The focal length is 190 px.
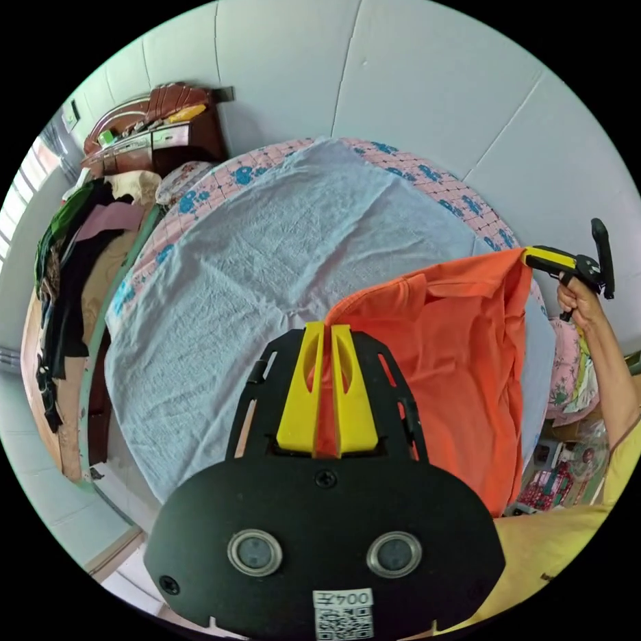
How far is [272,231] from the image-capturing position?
1.446 feet

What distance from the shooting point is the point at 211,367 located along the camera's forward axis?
352mm

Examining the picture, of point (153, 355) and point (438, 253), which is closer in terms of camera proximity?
point (153, 355)

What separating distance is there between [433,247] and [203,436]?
74.4 centimetres

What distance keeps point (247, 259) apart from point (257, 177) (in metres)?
0.328

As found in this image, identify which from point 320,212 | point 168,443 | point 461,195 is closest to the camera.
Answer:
point 168,443

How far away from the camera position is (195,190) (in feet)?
1.557

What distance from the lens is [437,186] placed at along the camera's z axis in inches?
23.43

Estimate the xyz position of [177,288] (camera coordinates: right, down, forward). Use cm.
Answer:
(-33.2, -7.7, 37.7)

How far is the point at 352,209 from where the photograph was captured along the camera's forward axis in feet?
1.592

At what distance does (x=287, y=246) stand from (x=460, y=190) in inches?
33.21

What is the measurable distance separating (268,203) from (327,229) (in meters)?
0.181

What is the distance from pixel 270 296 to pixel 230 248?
165 millimetres

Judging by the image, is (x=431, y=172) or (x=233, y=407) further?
(x=431, y=172)

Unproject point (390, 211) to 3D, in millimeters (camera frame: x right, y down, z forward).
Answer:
(203, -325, 502)

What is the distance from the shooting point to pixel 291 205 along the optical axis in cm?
46.9

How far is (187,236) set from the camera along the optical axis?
384 mm

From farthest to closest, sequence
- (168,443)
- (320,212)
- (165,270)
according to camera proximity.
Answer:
(320,212)
(165,270)
(168,443)

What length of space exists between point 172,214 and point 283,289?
46.0cm

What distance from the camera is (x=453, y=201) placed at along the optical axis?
580 mm

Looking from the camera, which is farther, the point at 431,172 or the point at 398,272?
the point at 431,172

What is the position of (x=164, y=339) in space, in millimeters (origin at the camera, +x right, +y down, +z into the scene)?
(-351, 38, 353)

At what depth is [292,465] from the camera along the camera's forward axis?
4.8cm
